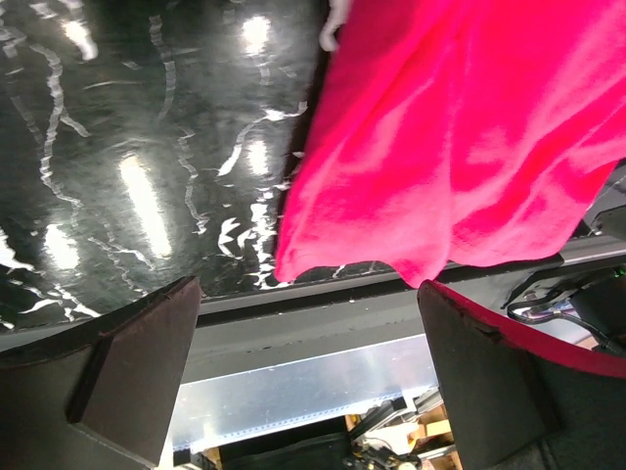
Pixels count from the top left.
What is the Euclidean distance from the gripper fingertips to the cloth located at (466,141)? 96 millimeters
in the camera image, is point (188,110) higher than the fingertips yes
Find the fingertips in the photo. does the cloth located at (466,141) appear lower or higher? higher
